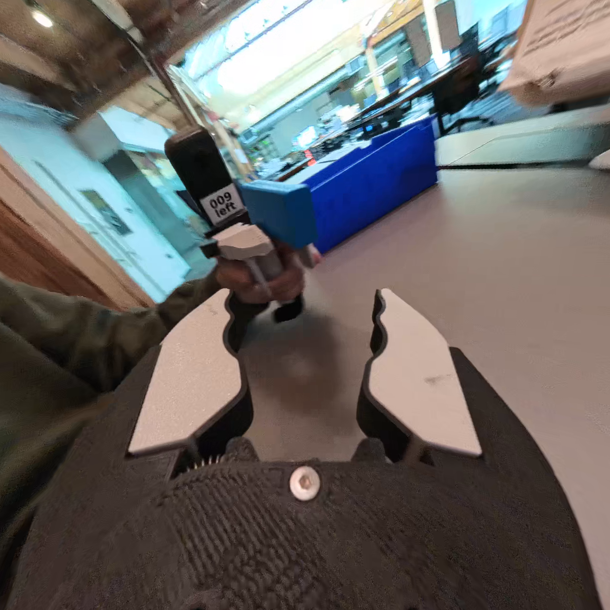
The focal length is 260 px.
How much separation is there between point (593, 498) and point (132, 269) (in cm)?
475.1

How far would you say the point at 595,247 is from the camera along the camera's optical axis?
0.19 meters

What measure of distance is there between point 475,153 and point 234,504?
0.64m

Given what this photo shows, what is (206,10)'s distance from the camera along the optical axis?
3720mm

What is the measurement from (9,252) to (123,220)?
14.650 ft

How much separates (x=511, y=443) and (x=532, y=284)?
0.19m

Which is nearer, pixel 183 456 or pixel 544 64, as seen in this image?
pixel 183 456

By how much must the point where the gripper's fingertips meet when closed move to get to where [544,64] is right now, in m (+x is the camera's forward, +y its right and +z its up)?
(0.077, 0.207, 0.200)

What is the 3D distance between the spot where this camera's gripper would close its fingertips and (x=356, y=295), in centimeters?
16.8

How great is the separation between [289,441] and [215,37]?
649.7 cm

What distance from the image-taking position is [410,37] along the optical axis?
209.4 cm

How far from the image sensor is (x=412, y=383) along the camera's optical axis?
0.07 metres

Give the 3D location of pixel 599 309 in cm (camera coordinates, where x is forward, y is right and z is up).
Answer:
(15.7, 18.0, -0.3)

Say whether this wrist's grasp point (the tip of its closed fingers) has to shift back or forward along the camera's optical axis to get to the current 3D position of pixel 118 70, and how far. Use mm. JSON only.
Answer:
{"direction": "forward", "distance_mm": 3743}

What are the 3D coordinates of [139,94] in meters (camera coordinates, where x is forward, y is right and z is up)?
(4.744, -3.059, 3.907)

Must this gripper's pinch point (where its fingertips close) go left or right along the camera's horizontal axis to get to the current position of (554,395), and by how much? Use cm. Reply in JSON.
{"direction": "right", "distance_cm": 13.1}

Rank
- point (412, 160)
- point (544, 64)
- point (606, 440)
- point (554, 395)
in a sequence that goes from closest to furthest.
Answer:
1. point (606, 440)
2. point (554, 395)
3. point (544, 64)
4. point (412, 160)

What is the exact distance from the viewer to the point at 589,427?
0.12m

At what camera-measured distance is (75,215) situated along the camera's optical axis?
3.44m

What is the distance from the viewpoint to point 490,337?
0.18 meters

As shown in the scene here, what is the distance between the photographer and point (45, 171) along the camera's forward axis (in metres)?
3.34

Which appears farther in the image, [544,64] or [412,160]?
[412,160]

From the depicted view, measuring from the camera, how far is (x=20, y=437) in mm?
257

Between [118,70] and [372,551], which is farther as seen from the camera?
[118,70]

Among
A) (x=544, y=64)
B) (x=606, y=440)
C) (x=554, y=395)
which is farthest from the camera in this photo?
(x=544, y=64)

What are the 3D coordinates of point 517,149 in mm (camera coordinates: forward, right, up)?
(403, 335, 244)

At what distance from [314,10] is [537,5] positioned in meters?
6.91
